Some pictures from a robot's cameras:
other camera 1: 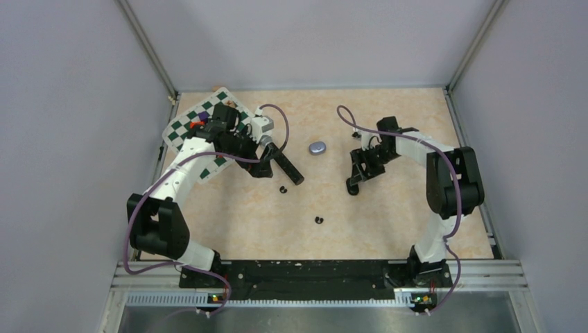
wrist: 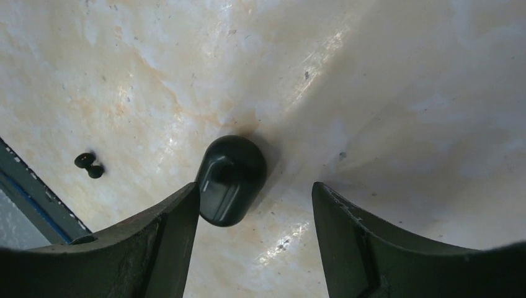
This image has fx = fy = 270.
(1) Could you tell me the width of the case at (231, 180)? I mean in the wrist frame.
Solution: Probably around 1.5 in.
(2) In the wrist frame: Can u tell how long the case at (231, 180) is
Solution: Around 2.3 in long.
